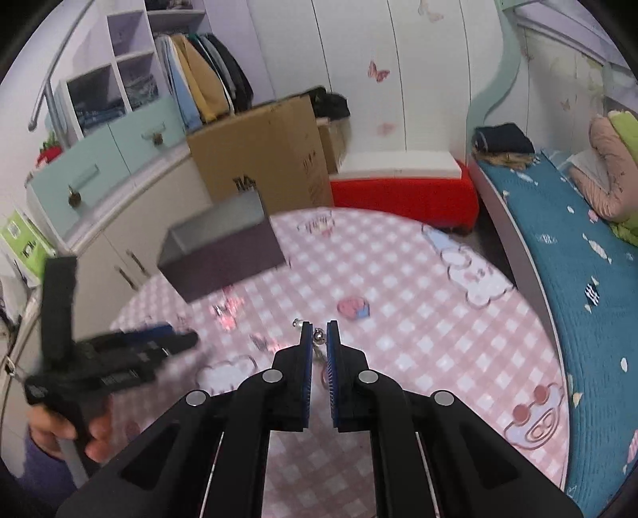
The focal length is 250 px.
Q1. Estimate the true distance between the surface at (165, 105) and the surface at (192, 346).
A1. That's roughly 1126 mm.

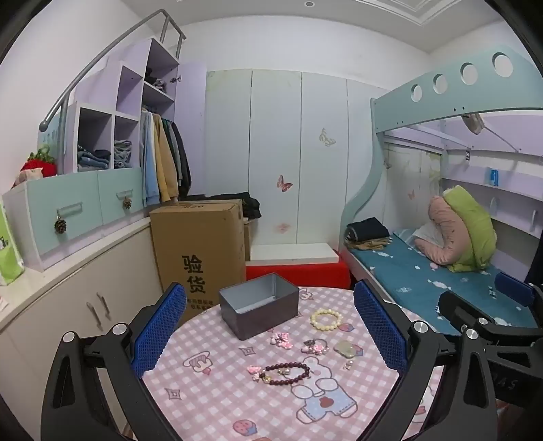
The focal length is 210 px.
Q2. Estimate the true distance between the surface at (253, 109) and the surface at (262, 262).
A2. That's roughly 1184 mm.

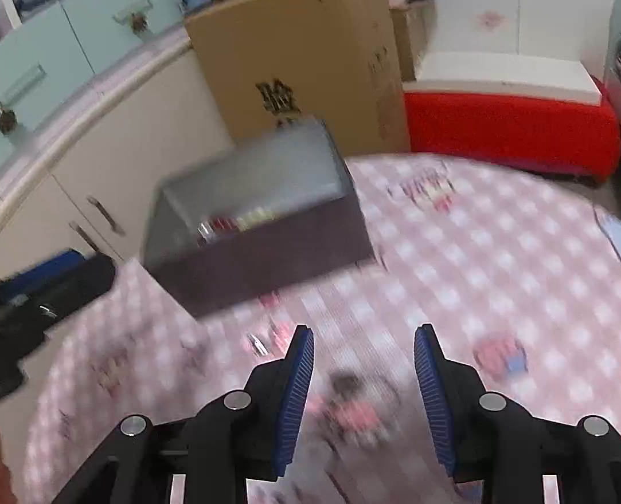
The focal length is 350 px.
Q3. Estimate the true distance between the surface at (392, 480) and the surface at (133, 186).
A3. That's roughly 839 mm.

